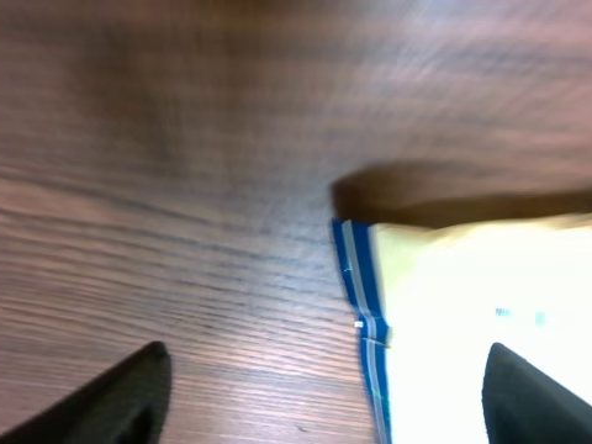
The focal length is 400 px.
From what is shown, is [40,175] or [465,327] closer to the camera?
[40,175]

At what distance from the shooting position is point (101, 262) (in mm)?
135

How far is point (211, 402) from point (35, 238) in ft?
0.32

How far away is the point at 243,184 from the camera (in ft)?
0.39

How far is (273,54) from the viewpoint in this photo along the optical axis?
0.10 metres

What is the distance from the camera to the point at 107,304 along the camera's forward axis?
0.14m

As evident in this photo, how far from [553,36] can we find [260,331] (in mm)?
128

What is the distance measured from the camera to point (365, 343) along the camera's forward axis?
152mm

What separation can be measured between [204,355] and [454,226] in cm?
10.6

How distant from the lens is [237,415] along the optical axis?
18.0cm

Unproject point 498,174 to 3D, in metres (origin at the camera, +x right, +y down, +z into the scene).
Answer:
(0.059, -0.014, 0.112)

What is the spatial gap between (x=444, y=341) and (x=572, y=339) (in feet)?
0.17

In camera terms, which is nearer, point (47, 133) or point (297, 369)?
point (47, 133)

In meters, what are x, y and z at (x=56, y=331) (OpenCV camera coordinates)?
(-0.089, 0.041, 0.154)

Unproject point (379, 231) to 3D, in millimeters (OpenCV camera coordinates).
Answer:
(26, 3, 124)

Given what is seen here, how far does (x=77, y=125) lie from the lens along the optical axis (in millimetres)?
110

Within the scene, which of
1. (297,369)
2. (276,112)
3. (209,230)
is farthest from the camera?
(297,369)

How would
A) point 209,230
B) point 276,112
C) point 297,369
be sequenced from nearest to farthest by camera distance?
point 276,112 → point 209,230 → point 297,369

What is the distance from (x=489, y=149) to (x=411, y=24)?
41mm

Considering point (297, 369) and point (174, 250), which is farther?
point (297, 369)

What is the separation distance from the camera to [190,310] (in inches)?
5.72

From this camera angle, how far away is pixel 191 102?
105 millimetres

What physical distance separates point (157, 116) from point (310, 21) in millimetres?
46
